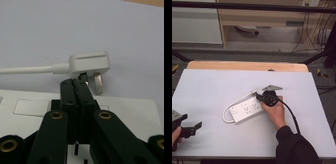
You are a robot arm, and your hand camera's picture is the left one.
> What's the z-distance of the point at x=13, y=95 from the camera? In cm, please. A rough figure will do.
12 cm.
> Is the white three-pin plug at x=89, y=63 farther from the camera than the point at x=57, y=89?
No.
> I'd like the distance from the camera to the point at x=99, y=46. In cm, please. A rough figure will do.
20 cm.
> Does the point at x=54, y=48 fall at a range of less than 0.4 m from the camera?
Yes.
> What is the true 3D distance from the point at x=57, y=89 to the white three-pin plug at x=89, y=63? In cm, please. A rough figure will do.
5 cm.
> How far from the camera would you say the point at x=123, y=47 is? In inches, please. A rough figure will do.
8 in.
